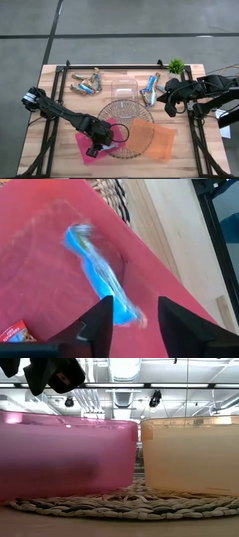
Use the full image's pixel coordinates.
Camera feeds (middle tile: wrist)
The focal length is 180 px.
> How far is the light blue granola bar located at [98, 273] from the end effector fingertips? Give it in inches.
About 2.9 in.
